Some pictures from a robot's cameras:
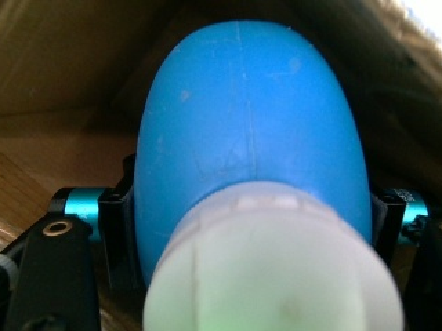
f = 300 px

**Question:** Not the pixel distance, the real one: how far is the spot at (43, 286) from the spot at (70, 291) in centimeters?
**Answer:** About 0.6 cm.

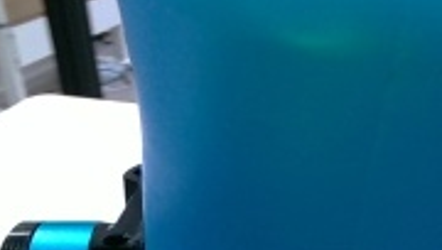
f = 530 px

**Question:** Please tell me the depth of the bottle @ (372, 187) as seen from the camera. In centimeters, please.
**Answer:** About 5.0 cm.

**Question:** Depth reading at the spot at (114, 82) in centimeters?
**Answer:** About 285.4 cm.

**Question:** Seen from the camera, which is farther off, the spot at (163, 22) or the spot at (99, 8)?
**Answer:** The spot at (99, 8).

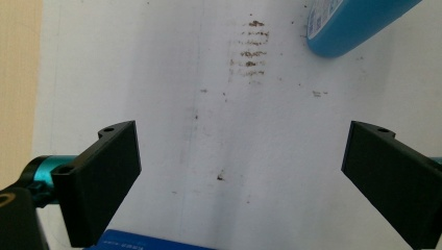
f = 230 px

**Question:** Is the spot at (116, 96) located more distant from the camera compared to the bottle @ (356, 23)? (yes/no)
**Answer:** Yes.

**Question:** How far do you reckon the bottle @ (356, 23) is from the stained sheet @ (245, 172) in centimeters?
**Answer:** About 17.6 cm.

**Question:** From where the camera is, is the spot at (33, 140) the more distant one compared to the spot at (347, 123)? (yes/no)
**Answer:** Yes.

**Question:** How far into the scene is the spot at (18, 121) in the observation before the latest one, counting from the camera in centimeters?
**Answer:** About 58.5 cm.

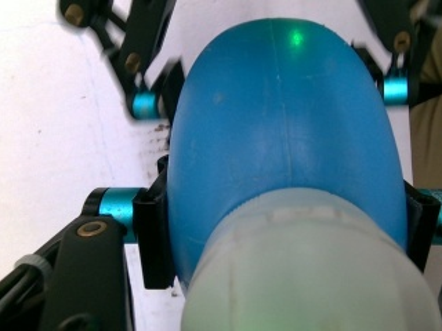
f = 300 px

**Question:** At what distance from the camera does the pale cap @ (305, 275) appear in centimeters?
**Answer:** About 5.7 cm.

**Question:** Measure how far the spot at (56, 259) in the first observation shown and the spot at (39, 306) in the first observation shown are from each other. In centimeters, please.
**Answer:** About 1.5 cm.

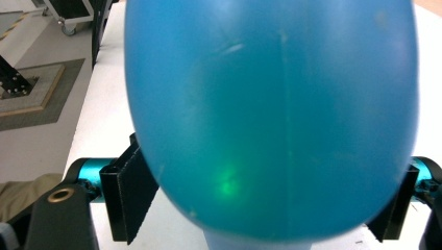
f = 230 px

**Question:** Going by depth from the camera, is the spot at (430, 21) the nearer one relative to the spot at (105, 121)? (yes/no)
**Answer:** No.

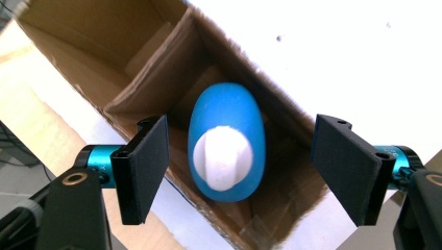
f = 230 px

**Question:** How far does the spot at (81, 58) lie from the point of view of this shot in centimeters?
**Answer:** About 21.5 cm.

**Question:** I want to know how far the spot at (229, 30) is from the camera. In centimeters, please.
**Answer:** About 31.5 cm.

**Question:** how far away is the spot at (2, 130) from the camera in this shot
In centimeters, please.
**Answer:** About 109.0 cm.

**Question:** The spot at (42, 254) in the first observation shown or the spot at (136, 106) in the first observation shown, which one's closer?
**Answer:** The spot at (42, 254) in the first observation shown.

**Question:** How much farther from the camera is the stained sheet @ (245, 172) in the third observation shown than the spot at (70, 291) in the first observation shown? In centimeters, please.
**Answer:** 19.8 cm.

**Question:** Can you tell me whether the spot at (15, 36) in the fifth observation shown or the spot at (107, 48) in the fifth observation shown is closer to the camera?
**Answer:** The spot at (107, 48) in the fifth observation shown.

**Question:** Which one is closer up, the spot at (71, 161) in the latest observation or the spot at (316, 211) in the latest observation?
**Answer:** The spot at (316, 211) in the latest observation.

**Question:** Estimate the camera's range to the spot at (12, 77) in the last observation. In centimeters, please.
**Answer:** About 36.6 cm.

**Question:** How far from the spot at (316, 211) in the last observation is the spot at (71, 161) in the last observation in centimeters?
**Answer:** About 38.0 cm.

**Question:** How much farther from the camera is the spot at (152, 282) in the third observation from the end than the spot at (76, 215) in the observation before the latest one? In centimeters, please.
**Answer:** 4.6 cm.

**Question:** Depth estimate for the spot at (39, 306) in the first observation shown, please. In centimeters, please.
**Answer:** About 5.9 cm.

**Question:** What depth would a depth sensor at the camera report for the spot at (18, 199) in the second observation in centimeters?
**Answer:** About 43.5 cm.

